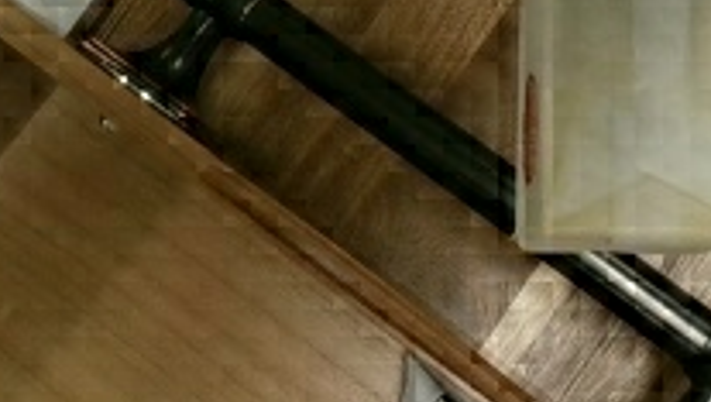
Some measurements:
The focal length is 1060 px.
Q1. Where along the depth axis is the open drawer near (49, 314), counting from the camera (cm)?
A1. 45.2 cm.

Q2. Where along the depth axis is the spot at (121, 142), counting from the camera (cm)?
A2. 45.4 cm.

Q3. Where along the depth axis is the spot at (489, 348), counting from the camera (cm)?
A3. 44.2 cm.

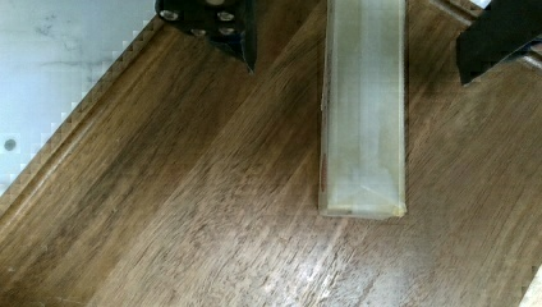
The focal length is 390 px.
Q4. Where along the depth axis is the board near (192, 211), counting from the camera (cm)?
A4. 19.1 cm.

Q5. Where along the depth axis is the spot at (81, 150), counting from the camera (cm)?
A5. 19.9 cm.

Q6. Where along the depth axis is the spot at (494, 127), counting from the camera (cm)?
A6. 20.1 cm.

